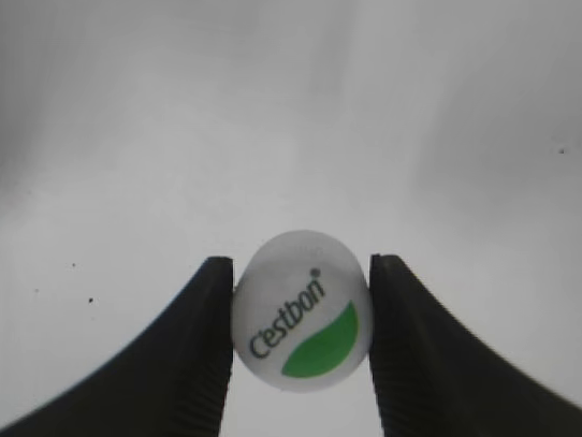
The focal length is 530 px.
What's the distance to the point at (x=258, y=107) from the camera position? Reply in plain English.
The point at (x=258, y=107) has a depth from the camera of 0.160 m.
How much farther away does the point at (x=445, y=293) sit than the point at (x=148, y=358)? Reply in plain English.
In this image, the point at (x=445, y=293) is behind the point at (x=148, y=358) by roughly 0.090 m.
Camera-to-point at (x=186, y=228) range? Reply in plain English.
The distance from the camera to the point at (x=186, y=228) is 0.180 m.
